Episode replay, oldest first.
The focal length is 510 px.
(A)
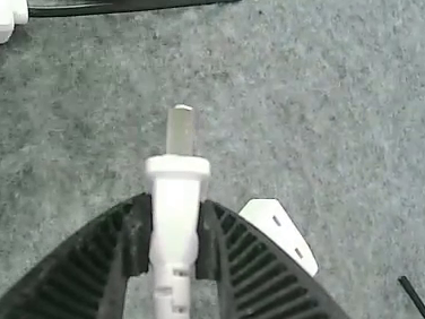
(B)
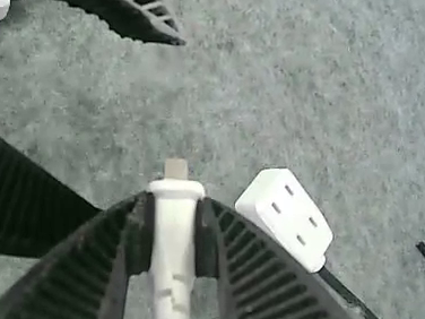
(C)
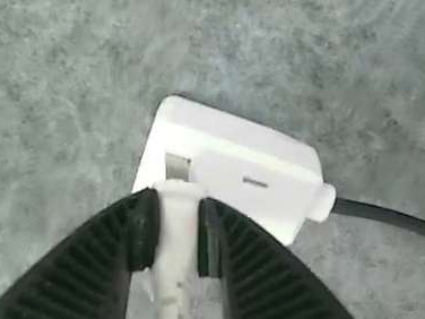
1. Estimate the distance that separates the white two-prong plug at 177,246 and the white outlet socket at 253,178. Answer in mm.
Measured in 3D, the distance from the white two-prong plug at 177,246 to the white outlet socket at 253,178 is 29 millimeters.
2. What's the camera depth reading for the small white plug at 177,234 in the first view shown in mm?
The small white plug at 177,234 in the first view shown lies at roughly 129 millimeters from the camera.
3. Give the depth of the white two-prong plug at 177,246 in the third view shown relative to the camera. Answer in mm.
The depth of the white two-prong plug at 177,246 in the third view shown is 122 millimeters.
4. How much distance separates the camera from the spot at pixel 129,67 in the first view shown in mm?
The range from the camera to the spot at pixel 129,67 in the first view shown is 259 millimeters.
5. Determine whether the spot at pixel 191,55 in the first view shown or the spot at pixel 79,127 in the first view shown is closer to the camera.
Looking at the spot at pixel 191,55 in the first view shown and the spot at pixel 79,127 in the first view shown, what sits nearer the lens is the spot at pixel 79,127 in the first view shown.
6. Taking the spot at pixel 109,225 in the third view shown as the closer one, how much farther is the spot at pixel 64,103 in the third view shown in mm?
The distance from the camera to the spot at pixel 64,103 in the third view shown minus the distance to the spot at pixel 109,225 in the third view shown comes out to 25 millimeters.
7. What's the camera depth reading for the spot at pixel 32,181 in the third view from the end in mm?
In camera coordinates, the spot at pixel 32,181 in the third view from the end has a depth of 226 millimeters.
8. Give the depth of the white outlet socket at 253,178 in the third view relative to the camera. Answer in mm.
From the look of it, the white outlet socket at 253,178 in the third view is 137 millimeters from the camera.
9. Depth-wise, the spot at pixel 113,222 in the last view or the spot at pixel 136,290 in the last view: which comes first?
Comparing the spot at pixel 113,222 in the last view with the spot at pixel 136,290 in the last view, the nearer to the camera is the spot at pixel 113,222 in the last view.
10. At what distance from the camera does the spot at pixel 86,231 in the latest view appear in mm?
The distance from the camera to the spot at pixel 86,231 in the latest view is 109 millimeters.
